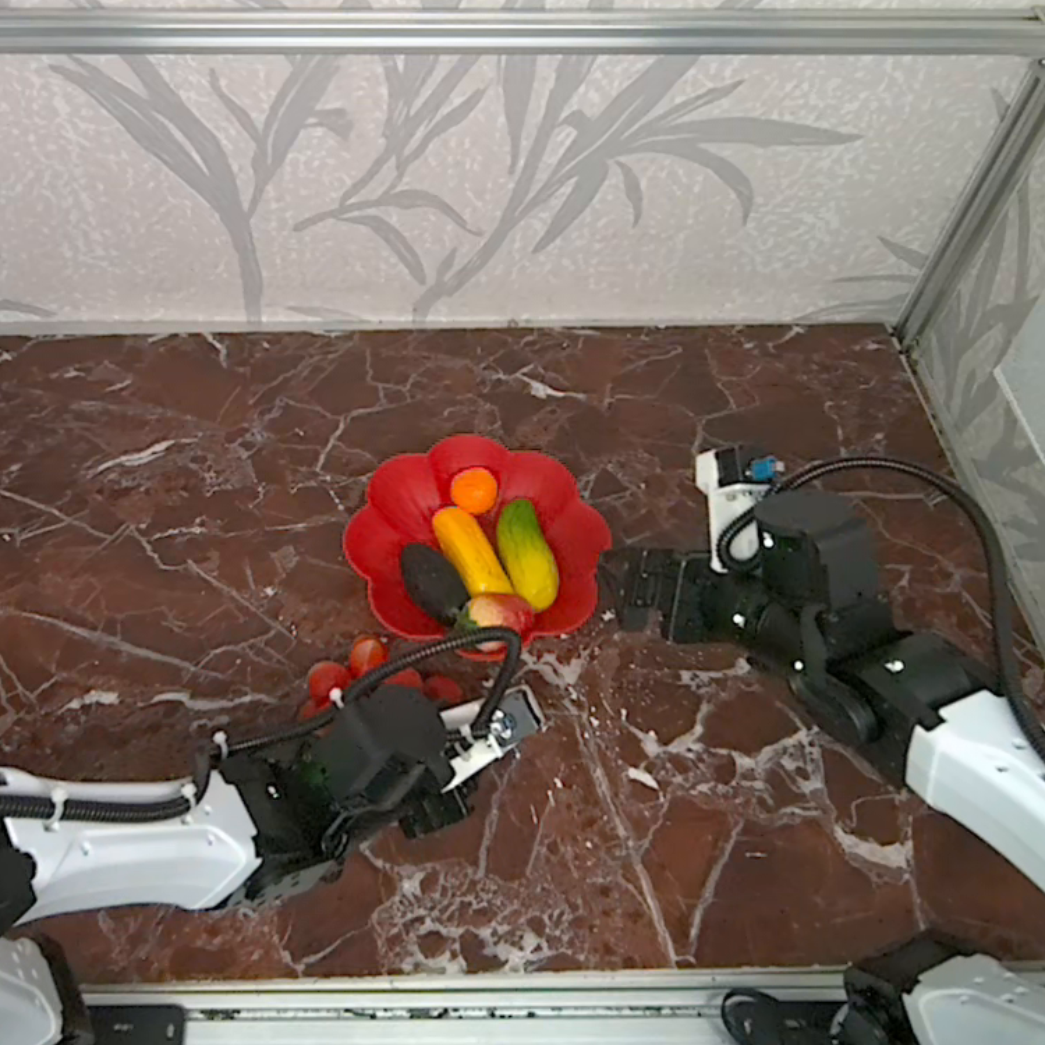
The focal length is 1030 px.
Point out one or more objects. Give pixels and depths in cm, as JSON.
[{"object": "small fake orange", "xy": [474, 489], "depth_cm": 104.5}, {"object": "dark fake avocado", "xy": [432, 583], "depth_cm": 96.9}, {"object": "yellow fake squash", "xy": [481, 567], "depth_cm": 98.0}, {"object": "red flower-shaped fruit bowl", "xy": [404, 493], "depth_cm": 106.2}]
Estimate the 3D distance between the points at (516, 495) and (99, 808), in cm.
61.9
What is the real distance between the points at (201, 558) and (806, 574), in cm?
60.5
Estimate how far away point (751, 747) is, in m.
0.913
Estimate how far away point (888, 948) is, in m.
0.697
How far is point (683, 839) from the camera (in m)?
0.865
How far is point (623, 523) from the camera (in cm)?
106.7
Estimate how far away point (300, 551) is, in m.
1.041
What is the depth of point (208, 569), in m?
1.030
